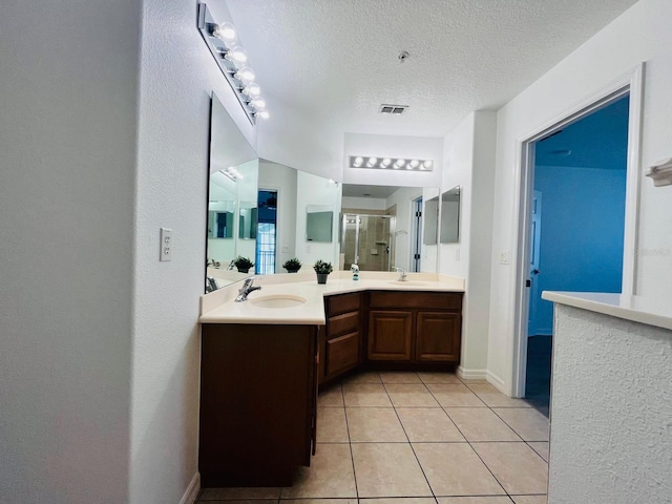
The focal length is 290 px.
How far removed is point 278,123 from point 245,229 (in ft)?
3.54

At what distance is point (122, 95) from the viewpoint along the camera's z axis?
2.70 ft

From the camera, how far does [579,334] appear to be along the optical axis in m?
0.75

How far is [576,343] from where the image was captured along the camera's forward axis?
2.47ft

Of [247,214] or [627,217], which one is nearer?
[627,217]

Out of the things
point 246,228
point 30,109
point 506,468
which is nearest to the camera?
point 30,109

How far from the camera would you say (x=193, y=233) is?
126 centimetres

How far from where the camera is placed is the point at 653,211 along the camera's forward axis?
1297 mm

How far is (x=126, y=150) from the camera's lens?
0.83m

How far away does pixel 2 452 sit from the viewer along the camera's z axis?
0.77 metres

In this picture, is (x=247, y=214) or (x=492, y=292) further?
(x=492, y=292)

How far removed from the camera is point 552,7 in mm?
1472

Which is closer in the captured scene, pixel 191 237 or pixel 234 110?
pixel 191 237

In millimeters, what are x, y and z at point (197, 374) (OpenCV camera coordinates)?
(-629, 557, 1328)

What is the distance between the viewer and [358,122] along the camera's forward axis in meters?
2.86

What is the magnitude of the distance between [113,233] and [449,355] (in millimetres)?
2693

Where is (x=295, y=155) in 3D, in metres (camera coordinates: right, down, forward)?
(-0.37, -0.89, 2.69)

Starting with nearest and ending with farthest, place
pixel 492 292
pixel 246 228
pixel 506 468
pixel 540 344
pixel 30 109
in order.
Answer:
1. pixel 30 109
2. pixel 506 468
3. pixel 246 228
4. pixel 492 292
5. pixel 540 344

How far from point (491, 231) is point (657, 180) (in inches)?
77.3

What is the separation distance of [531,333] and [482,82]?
3469mm

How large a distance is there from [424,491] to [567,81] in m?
2.48

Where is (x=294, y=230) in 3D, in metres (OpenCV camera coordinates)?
(-0.38, -0.20, 2.66)

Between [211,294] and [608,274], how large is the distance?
16.4 feet
